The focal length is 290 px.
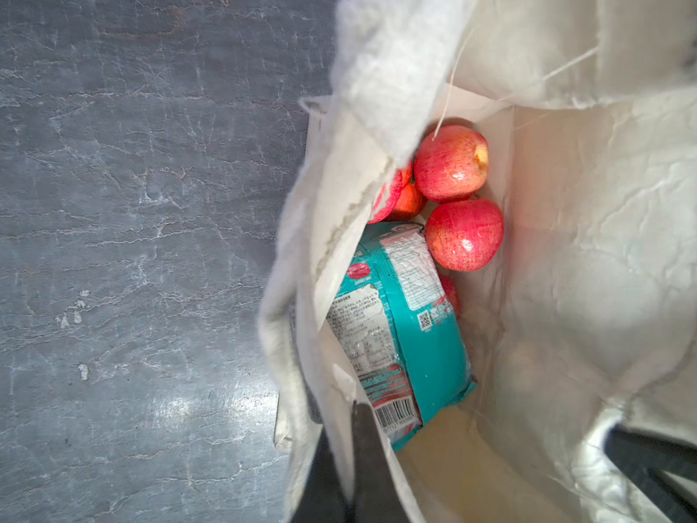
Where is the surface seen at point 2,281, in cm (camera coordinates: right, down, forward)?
(-29.5, 1.6, 24.4)

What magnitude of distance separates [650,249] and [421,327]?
135 mm

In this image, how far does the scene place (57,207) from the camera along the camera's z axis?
0.827 ft

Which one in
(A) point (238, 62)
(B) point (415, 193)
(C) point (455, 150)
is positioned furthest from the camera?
(A) point (238, 62)

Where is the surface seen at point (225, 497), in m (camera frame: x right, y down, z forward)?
(-0.134, 0.241, 0.321)

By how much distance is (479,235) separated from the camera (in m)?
0.228

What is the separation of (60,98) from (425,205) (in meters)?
0.331

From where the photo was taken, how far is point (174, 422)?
29.8cm

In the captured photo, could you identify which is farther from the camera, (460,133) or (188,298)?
(188,298)

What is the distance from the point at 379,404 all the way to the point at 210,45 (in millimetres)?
340

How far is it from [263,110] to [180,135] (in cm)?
8.4

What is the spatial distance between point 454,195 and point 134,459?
0.381m

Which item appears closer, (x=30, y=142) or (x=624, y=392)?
(x=624, y=392)

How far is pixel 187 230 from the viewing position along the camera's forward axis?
288 mm

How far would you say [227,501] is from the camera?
322mm

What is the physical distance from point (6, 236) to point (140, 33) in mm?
202

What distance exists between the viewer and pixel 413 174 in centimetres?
25.3

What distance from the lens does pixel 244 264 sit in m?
0.308

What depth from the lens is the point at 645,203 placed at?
146mm

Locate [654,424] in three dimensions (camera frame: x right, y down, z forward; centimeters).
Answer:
(15.0, 7.5, 14.8)

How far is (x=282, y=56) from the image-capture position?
304 millimetres

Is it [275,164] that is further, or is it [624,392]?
[275,164]

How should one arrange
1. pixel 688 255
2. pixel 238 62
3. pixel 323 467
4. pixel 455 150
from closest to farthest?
1. pixel 323 467
2. pixel 688 255
3. pixel 455 150
4. pixel 238 62
